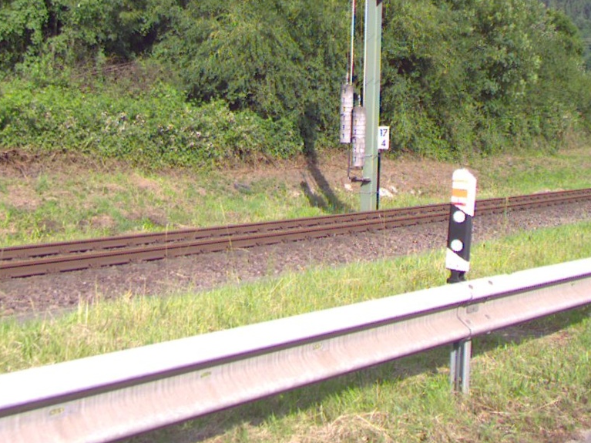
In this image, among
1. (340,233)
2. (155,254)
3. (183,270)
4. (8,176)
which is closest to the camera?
(183,270)

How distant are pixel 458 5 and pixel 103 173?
2342 cm

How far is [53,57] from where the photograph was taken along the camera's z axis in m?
31.1

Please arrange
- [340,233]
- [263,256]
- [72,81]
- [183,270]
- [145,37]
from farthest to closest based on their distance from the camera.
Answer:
[145,37] > [72,81] > [340,233] > [263,256] > [183,270]

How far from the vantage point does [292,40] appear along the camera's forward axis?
2996 cm

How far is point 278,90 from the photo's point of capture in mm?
28998

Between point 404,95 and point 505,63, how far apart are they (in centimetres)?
1304

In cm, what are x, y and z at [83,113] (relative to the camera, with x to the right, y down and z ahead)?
(-595, -290, 2088)

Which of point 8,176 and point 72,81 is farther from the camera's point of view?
point 72,81

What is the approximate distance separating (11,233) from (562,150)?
45477mm

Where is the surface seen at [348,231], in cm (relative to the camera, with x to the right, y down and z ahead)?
(89, 16, 1349)

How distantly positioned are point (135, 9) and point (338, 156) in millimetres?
9700

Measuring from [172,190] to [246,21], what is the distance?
12.2m

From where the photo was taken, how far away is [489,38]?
43853mm

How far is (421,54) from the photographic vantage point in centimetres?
3235

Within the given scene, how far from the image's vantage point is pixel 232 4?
30300 millimetres

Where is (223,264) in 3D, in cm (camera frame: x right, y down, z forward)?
(-93, 53, 981)

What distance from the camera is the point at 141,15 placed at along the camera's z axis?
94.8 feet

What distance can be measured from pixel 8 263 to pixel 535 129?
155 ft

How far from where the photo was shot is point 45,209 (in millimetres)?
16344

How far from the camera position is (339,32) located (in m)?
30.1

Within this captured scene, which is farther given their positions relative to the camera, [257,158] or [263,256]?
[257,158]

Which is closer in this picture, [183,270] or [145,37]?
[183,270]
